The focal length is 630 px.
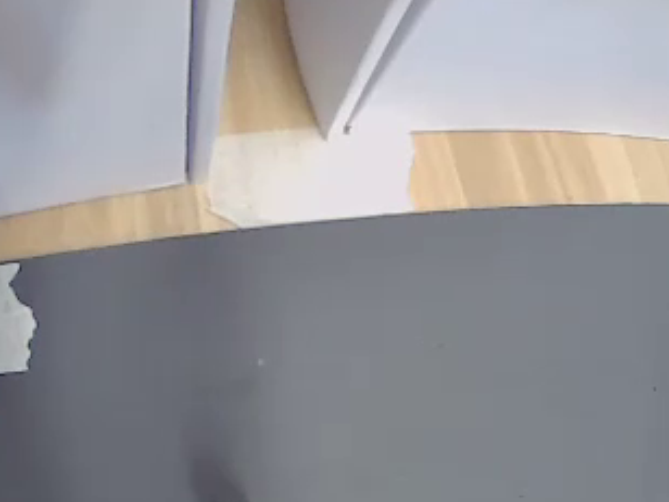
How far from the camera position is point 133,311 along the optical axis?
0.155 m

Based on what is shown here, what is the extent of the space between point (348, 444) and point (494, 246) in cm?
7.5

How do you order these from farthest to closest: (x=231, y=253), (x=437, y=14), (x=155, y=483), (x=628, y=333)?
(x=628, y=333) → (x=231, y=253) → (x=155, y=483) → (x=437, y=14)

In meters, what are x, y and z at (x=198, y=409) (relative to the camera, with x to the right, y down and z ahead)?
(-0.034, 0.040, 0.151)

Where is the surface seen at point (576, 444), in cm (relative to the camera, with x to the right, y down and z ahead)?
(8.1, 5.9, 17.3)

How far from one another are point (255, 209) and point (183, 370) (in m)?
0.048

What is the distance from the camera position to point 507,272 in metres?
0.183

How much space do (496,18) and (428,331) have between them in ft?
0.300

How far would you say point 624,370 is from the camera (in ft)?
0.607

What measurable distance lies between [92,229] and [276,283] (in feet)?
0.173

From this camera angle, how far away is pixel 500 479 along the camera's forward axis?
0.163 m

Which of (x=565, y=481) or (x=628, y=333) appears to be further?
(x=628, y=333)

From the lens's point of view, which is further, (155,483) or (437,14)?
(155,483)

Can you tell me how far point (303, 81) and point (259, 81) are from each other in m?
0.014

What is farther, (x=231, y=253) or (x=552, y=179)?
(x=552, y=179)

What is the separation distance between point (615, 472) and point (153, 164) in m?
0.177

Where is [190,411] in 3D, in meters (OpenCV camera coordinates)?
(-0.036, 0.041, 0.150)

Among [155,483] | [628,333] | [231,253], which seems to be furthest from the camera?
[628,333]

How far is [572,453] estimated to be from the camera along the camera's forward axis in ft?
0.562

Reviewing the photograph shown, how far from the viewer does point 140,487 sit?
141mm

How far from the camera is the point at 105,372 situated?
0.487 ft

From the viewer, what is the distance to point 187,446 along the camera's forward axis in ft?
0.484

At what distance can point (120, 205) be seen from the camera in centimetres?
16.3
